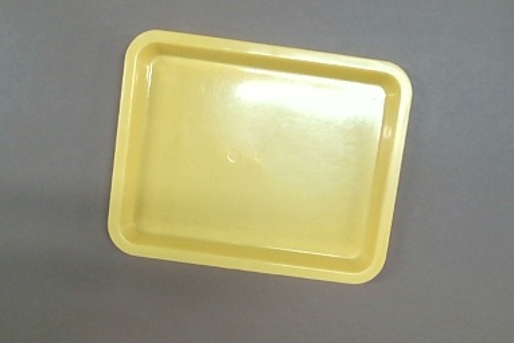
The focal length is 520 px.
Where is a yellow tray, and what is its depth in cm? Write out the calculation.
Location: (257, 155)
Endpoints: (116, 139), (399, 176)
Size in pixels = √((399 - 116)² + (176 - 139)²) = 285 px
True size ≈ 33.2 cm
Depth = focal length · true size / size in pixels = 520 · 33.2 / 285 = 60.6 cm
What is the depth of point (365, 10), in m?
0.612
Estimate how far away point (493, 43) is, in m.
0.615
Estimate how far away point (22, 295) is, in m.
0.651
